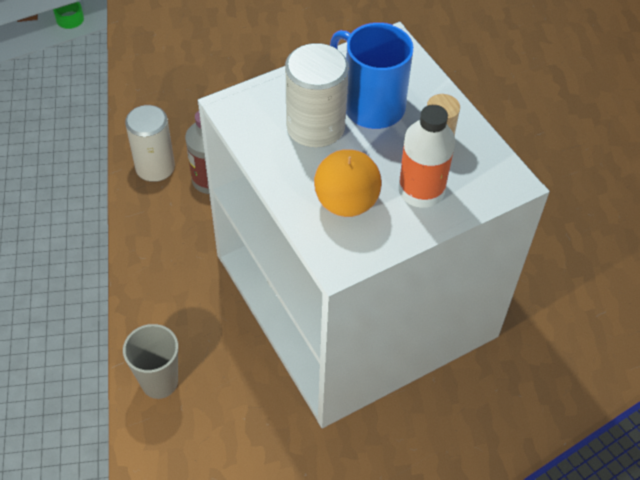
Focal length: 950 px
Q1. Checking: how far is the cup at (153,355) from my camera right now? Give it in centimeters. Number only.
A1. 136

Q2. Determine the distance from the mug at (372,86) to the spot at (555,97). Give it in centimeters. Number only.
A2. 69

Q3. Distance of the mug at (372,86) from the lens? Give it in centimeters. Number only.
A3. 113

